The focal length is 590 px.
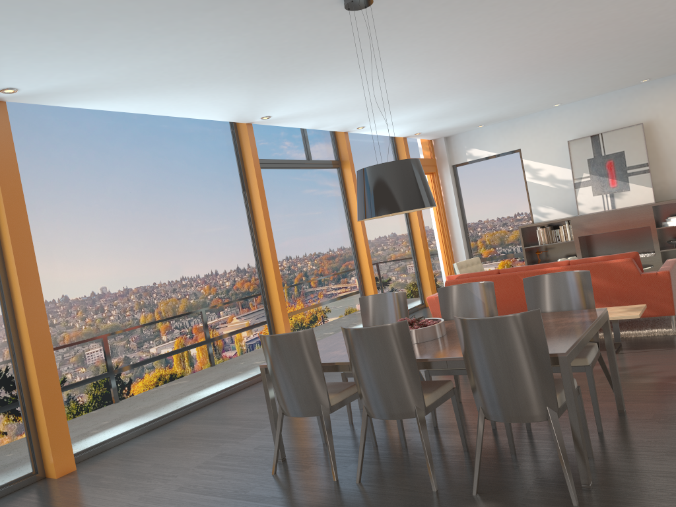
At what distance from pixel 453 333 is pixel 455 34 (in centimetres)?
285

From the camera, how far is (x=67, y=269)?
17.5ft

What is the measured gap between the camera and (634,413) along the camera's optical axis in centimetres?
389

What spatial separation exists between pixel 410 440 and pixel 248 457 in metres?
1.25

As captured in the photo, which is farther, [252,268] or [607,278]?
[252,268]

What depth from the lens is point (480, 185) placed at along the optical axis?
38.0ft

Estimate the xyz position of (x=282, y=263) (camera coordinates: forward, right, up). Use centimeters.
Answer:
(776, -74, -20)

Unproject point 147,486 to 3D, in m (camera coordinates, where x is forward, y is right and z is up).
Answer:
(4.22, -1.37, -1.72)

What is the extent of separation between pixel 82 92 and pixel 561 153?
836 cm

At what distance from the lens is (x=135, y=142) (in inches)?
242

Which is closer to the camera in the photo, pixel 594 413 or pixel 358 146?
pixel 594 413

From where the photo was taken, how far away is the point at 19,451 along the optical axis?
4.77 m

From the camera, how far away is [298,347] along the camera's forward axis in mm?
3776

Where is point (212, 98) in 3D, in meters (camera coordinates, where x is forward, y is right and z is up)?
(5.95, -1.27, 1.52)

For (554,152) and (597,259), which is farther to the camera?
(554,152)

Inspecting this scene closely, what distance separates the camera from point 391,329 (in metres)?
3.37

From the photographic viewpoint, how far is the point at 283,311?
7351 mm

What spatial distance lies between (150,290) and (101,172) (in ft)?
4.17

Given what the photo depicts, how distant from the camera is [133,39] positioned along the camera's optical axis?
4125 millimetres

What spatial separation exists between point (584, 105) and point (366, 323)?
7265 millimetres

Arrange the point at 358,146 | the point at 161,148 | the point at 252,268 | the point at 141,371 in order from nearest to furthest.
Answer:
the point at 141,371 < the point at 161,148 < the point at 252,268 < the point at 358,146

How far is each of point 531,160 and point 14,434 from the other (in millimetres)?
9286

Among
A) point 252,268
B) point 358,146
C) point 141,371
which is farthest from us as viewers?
point 358,146
